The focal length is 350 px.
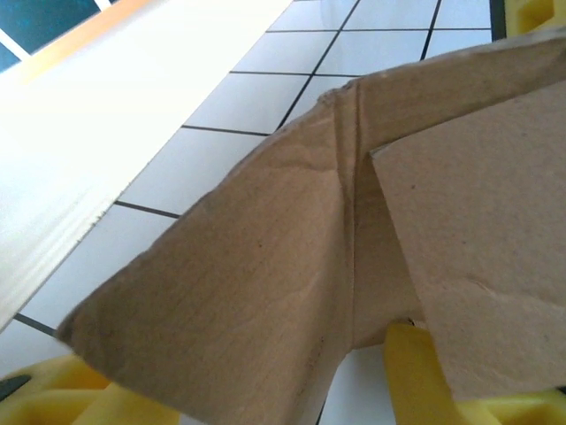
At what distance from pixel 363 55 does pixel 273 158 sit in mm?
343

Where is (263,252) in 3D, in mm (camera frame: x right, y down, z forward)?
(-3, 7, 66)

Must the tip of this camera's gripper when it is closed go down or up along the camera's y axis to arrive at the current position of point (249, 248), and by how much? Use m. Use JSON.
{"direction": "up", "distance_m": 0.028}

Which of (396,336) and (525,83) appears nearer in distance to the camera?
(525,83)

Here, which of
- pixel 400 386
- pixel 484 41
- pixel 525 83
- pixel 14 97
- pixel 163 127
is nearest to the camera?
pixel 525 83

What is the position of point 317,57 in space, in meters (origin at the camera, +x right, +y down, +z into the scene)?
(0.038, -0.169, 0.374)

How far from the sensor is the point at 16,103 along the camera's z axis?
202mm

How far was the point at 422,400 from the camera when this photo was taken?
7.0 cm

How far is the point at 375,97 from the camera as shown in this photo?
6.8 centimetres

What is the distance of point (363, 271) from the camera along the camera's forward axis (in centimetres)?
10.4

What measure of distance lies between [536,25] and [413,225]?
0.08 metres

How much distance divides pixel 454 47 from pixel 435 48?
17 mm

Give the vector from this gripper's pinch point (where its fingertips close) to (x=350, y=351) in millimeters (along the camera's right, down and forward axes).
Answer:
(32, 31, 72)

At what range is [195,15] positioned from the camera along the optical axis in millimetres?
323

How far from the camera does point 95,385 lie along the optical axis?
71mm

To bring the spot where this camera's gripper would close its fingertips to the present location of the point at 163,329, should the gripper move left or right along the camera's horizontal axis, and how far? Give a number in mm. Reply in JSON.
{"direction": "left", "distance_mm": 20}

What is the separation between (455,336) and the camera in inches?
2.40

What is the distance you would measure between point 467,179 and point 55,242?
10.15 inches

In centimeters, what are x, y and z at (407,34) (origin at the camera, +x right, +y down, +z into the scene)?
(13.5, -19.4, 37.3)

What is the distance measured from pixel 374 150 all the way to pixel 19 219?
23.1 centimetres

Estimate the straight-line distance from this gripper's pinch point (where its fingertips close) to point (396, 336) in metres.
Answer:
0.03

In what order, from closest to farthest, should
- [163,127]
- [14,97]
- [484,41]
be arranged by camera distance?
[14,97]
[163,127]
[484,41]

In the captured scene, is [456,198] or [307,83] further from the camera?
[307,83]

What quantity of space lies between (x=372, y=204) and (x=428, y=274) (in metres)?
0.02

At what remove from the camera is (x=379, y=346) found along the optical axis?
16.9 centimetres

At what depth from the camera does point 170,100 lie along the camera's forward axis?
12.35 inches
